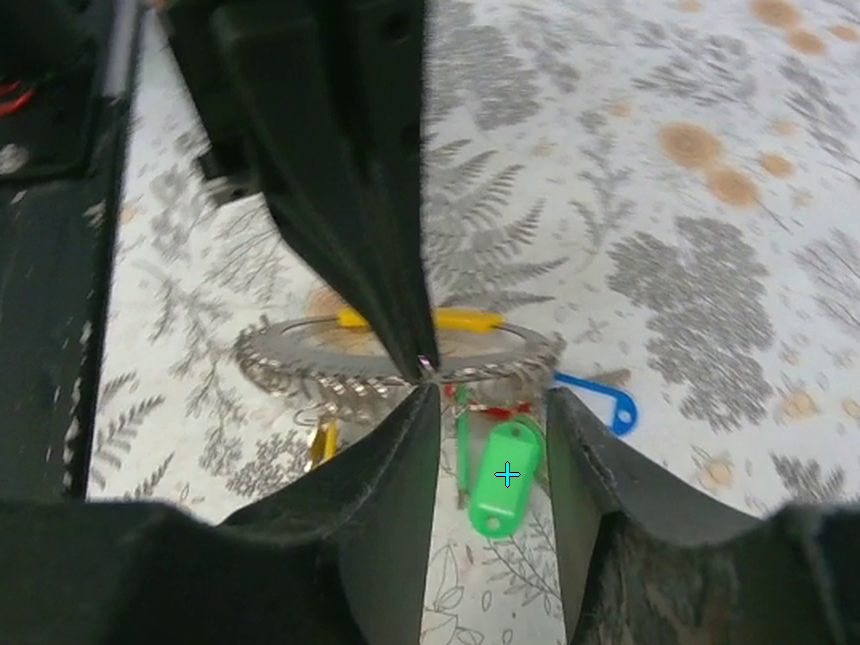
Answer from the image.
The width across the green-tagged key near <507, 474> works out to 2.1 centimetres.
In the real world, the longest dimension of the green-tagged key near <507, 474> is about 5.2 centimetres.
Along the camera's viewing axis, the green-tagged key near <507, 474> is 25.2 centimetres out.
